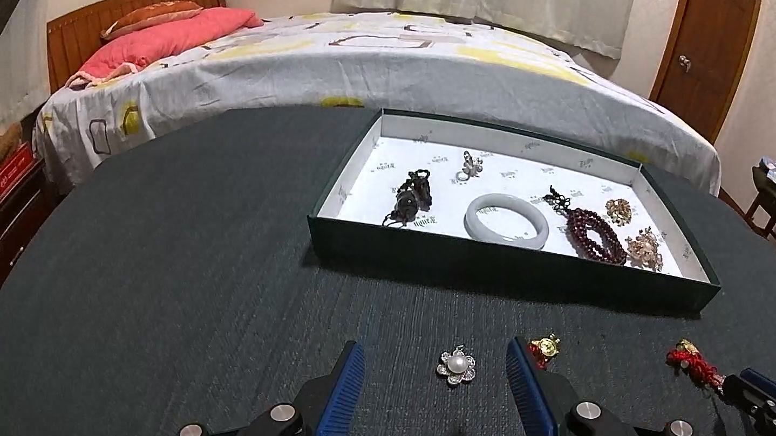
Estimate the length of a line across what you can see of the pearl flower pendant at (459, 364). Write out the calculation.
Actual span ≈ 2.1 cm
Edge pixels: (439, 375), (473, 358)
Apparent span = √((473 − 439)² + (375 − 358)²) = 38 px
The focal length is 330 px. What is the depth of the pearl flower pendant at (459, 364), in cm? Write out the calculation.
Distance from the camera = focal length × actual span ÷ apparent span = 330 × 2.1 ÷ 38 = 18.2 cm
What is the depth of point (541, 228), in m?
0.259
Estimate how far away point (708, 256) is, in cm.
30.1
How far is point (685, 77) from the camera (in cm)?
148.3
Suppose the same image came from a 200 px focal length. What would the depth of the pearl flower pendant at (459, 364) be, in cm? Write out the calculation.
Distance from the camera = focal length × actual span ÷ apparent span = 200 × 2.1 ÷ 38 = 11.1 cm
